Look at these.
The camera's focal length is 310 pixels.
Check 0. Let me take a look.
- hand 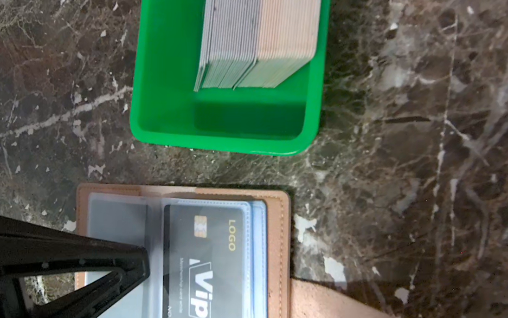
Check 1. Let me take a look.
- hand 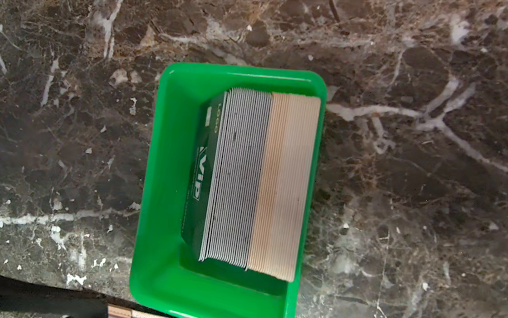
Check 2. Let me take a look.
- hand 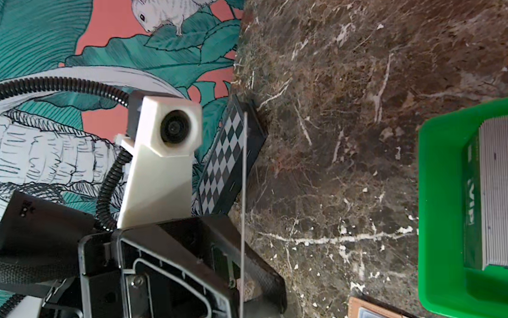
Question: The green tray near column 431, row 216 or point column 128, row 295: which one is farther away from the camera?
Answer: The green tray near column 431, row 216 is farther.

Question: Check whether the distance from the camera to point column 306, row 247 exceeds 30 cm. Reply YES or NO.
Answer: YES

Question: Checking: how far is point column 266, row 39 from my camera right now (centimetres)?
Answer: It's 63.5 cm away.

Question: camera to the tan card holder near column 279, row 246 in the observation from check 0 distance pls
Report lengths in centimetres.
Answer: 15.5 cm, roughly.

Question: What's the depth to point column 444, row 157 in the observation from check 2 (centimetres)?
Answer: Roughly 25.3 cm from the viewpoint.

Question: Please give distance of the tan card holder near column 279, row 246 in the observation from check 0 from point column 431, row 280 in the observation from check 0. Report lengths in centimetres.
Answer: They're about 6.5 cm apart.

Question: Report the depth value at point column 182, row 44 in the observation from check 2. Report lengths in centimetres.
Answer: It's roughly 77.0 cm from the lens.

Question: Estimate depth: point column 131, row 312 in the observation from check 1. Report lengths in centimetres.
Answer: I'd estimate 21.5 cm.

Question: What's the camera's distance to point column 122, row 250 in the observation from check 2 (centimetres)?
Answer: I'd estimate 16.2 cm.

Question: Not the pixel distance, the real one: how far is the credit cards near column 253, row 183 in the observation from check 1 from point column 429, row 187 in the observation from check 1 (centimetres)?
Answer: I'd say 9.9 cm.

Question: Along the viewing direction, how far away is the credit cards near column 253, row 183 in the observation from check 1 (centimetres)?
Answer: 15.8 cm.

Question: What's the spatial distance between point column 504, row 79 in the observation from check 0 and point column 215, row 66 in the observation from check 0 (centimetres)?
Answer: roughly 11.6 cm

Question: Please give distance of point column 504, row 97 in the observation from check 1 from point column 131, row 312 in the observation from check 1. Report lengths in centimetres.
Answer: Estimated: 25.9 cm.

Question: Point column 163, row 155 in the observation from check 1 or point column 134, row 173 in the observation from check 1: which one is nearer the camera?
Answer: It's point column 163, row 155 in the observation from check 1.

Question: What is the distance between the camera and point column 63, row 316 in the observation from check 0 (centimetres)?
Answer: Approximately 14.4 cm.

